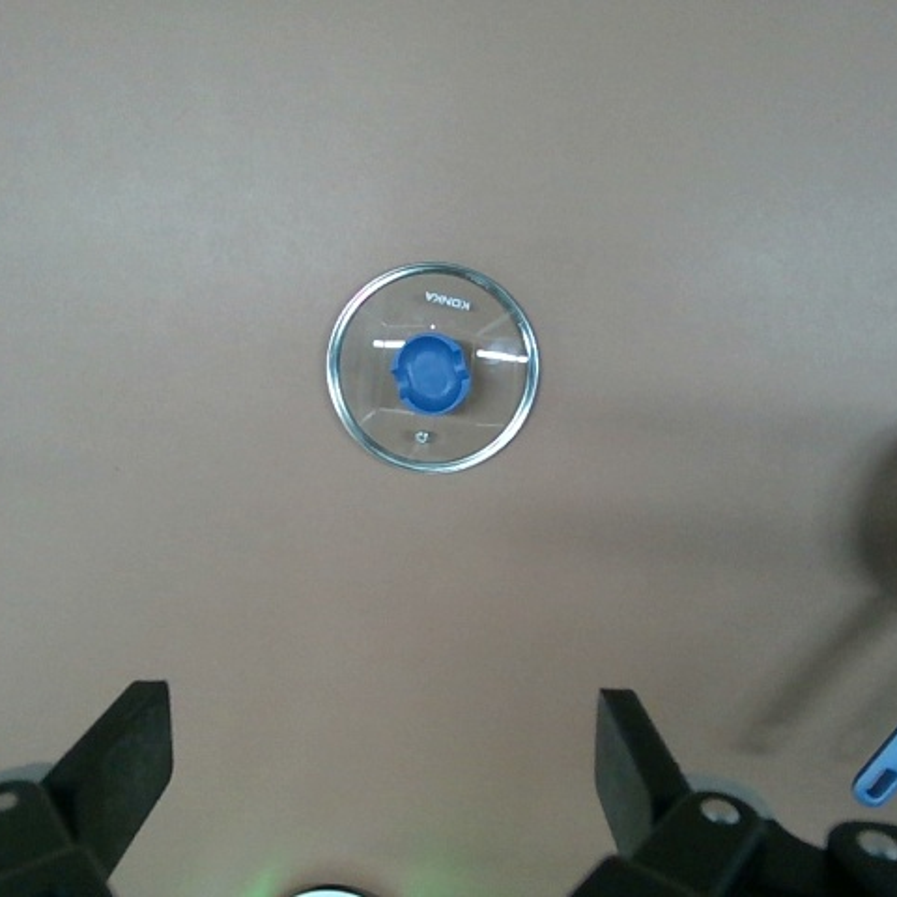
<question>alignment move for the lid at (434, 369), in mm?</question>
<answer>13 mm to the right and 94 mm up to line up with the lid at (434, 369).</answer>
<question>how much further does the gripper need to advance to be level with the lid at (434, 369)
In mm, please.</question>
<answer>I'd say 389 mm.</answer>
